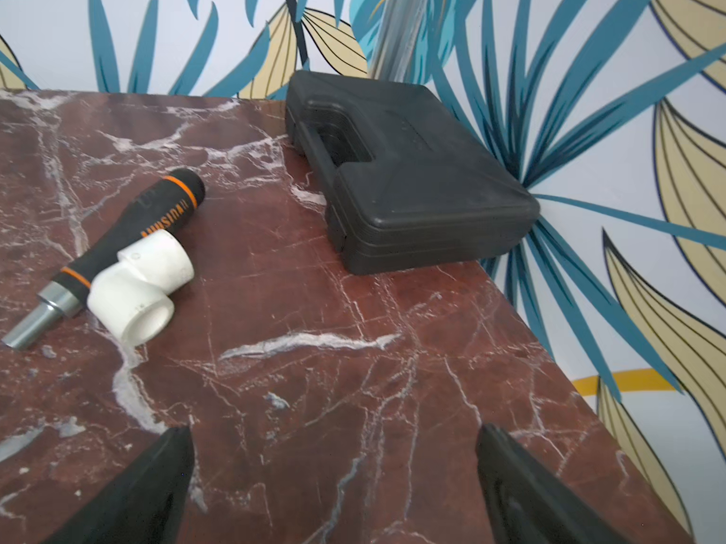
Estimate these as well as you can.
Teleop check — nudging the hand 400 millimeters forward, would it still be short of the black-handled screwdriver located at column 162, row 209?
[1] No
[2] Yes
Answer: 1
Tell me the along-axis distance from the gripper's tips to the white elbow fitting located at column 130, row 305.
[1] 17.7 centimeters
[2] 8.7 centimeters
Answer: 2
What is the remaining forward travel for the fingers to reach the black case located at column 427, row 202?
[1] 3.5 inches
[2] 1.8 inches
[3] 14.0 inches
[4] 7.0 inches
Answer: 4
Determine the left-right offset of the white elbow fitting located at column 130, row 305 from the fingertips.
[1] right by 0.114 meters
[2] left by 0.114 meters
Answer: 2
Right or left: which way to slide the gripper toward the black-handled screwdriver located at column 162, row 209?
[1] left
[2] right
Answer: 1
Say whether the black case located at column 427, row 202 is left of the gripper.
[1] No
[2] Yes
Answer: 1
